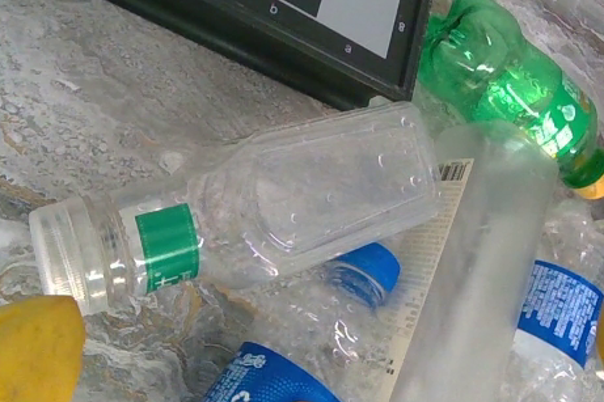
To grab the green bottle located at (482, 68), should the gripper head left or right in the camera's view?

right

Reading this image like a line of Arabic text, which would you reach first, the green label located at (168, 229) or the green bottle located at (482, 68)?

the green bottle

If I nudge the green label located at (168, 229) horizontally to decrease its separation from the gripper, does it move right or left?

right

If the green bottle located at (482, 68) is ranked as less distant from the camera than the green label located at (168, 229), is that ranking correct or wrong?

wrong

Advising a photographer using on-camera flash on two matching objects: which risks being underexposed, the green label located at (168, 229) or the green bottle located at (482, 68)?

the green bottle

